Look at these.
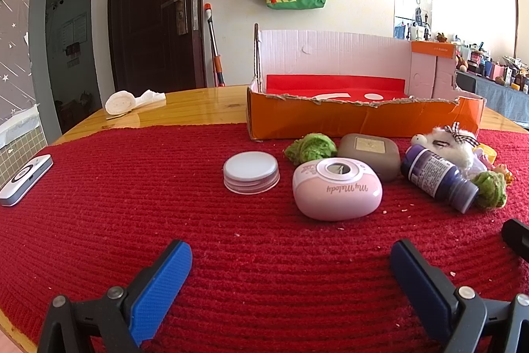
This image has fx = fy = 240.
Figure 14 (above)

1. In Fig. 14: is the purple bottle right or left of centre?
right
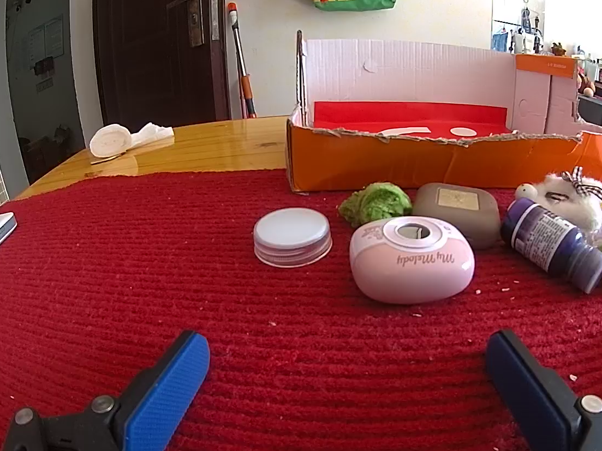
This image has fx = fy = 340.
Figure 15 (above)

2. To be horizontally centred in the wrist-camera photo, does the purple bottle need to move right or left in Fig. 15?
left
